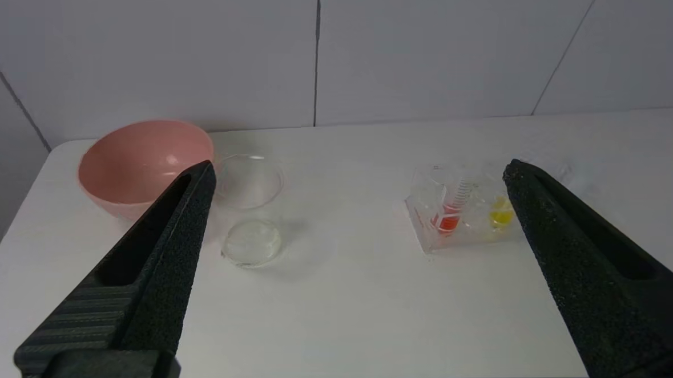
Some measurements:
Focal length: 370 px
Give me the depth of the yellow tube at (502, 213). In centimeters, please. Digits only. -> 47.5
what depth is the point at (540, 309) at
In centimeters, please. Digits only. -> 41.5
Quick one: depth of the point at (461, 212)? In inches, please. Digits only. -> 18.8
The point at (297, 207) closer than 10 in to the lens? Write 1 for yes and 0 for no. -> 0
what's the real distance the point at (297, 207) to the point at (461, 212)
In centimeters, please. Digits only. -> 21.6
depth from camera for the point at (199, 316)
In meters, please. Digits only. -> 0.389
